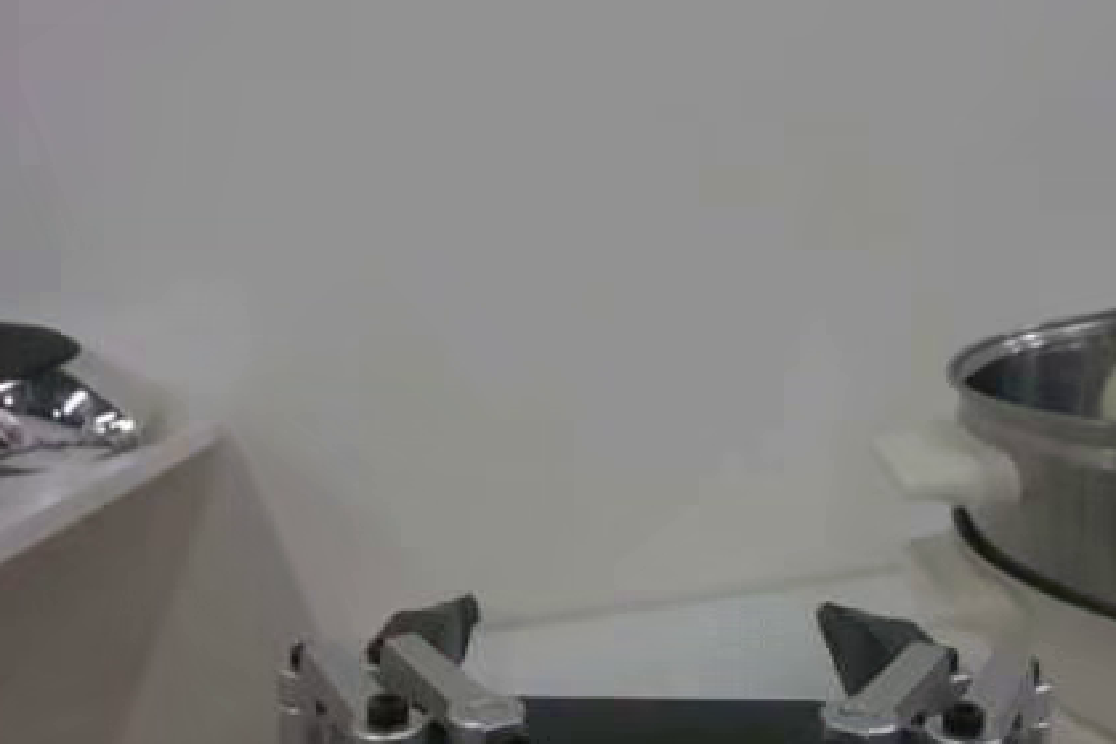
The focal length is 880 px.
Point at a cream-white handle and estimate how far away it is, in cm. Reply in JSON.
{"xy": [947, 468], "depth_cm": 37.0}
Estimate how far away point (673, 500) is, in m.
0.714
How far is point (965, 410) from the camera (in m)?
0.398
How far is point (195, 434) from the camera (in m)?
0.669
